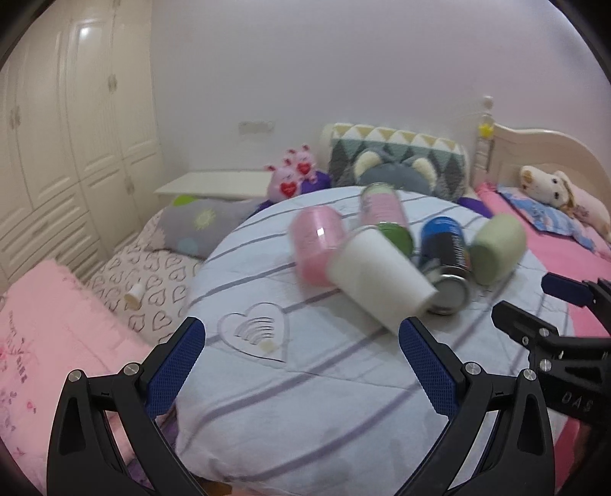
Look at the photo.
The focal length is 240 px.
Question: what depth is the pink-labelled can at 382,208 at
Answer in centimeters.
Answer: 26.4cm

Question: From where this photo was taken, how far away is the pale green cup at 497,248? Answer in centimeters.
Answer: 20.1cm

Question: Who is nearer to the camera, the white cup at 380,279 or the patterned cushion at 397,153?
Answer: the white cup

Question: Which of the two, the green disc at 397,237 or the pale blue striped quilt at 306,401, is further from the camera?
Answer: the green disc

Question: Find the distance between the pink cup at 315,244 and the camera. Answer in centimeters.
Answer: 22.4cm

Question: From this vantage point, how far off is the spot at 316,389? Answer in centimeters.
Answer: 15.3cm

